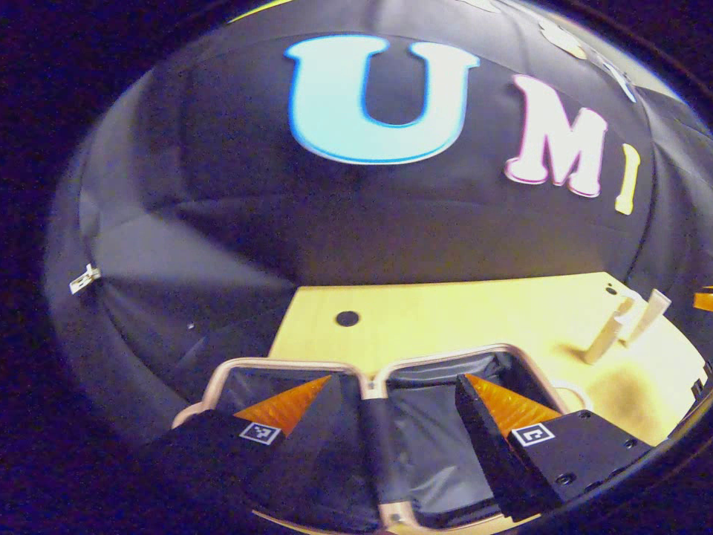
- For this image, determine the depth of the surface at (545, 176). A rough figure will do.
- It's 35 cm away.
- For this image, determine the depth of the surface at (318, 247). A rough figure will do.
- It's 47 cm away.
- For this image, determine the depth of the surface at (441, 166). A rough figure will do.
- It's 36 cm away.
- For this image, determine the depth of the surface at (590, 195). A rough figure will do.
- It's 35 cm away.
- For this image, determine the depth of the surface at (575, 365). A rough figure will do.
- It's 28 cm away.
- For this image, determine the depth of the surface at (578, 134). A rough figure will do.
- It's 27 cm away.
